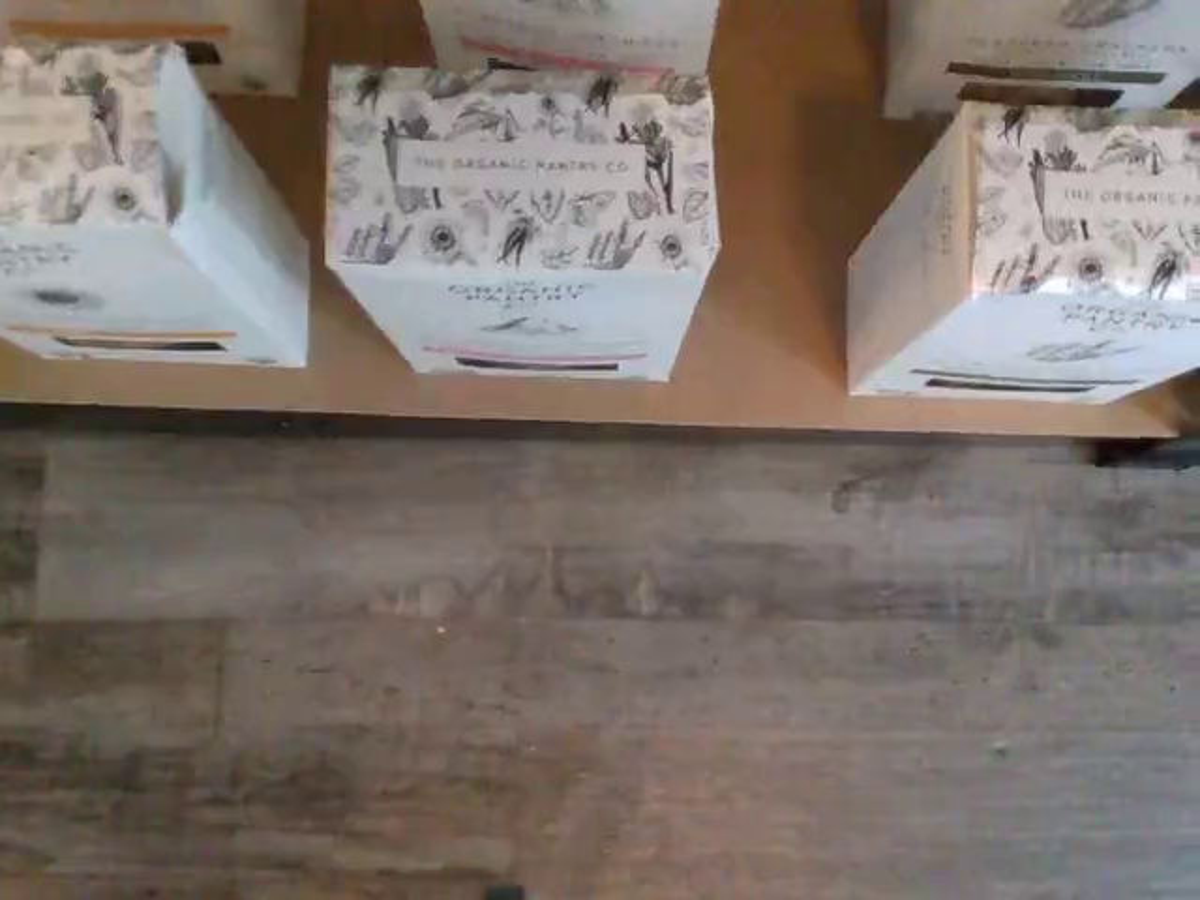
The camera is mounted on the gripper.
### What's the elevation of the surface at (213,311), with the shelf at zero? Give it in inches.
Measured up from the shelf, the surface at (213,311) is at 3.8 inches.

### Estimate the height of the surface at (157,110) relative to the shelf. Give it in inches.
Relative to the shelf, the height of the surface at (157,110) is 7.4 inches.

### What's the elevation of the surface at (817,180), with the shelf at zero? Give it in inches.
Relative to the shelf, the height of the surface at (817,180) is 0.0 inches.

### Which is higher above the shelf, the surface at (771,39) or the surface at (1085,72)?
Of the surface at (771,39) and the surface at (1085,72), the surface at (1085,72) is higher.

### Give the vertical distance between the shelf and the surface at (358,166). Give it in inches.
Relative to the shelf, the height of the surface at (358,166) is 7.2 inches.

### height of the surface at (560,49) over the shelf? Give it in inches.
Relative to the shelf, the height of the surface at (560,49) is 2.7 inches.

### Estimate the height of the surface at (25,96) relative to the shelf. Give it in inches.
Relative to the shelf, the height of the surface at (25,96) is 7.4 inches.

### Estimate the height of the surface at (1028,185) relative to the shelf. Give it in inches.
The surface at (1028,185) is 7.4 inches above the shelf.

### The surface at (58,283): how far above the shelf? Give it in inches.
Measured up from the shelf, the surface at (58,283) is at 5.3 inches.

